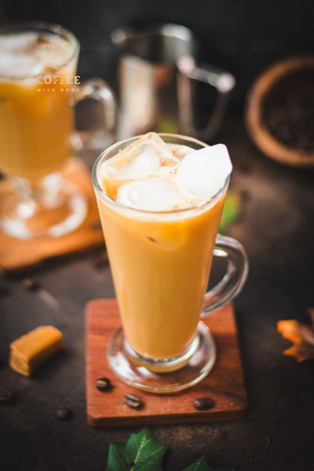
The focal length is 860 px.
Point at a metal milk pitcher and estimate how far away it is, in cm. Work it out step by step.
Pixel: (165, 83)
Edge pixels: (124, 28), (208, 140)
Size in pixels = √((208 - 124)² + (140 - 28)²) = 140 px
True size ≈ 12.1 cm
Distance from the camera = focal length · true size / size in pixels = 860 · 12.1 / 140 = 74.3 cm
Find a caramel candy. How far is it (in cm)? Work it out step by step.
Pixel: (35, 348)
Edge pixels: (11, 367), (59, 330)
Size in pixels = √((59 - 11)² + (367 - 330)²) = 61 px
True size ≈ 3.8 cm
Distance from the camera = focal length · true size / size in pixels = 860 · 3.8 / 61 = 53.6 cm
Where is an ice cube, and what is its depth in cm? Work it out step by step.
Pixel: (140, 158)
Edge pixels: (102, 172), (168, 149)
Size in pixels = √((168 - 102)² + (172 - 149)²) = 70 px
True size ≈ 4.0 cm
Distance from the camera = focal length · true size / size in pixels = 860 · 4.0 / 70 = 49.1 cm
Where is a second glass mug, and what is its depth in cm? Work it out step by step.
Pixel: (165, 283)
Edge pixels: (163, 134), (168, 392)
Size in pixels = √((168 - 163)² + (392 - 134)²) = 258 px
True size ≈ 15.2 cm
Distance from the camera = focal length · true size / size in pixels = 860 · 15.2 / 258 = 50.7 cm
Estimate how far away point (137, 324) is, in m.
0.526
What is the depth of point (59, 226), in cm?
66.9
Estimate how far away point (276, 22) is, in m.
0.773
